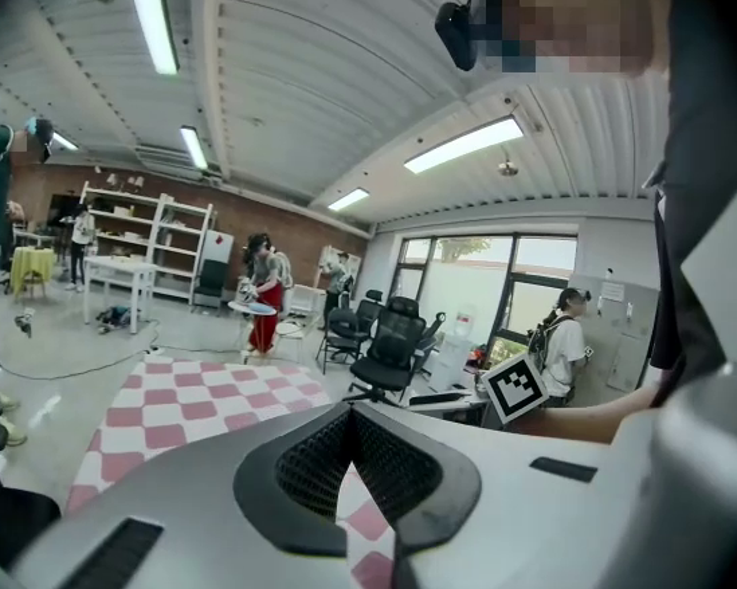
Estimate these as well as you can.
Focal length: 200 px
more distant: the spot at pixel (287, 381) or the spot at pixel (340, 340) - The spot at pixel (340, 340)
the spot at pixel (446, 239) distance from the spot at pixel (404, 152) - 203 centimeters
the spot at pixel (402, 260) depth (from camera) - 469 centimeters
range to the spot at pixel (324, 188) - 378 centimeters
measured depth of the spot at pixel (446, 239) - 383 centimeters
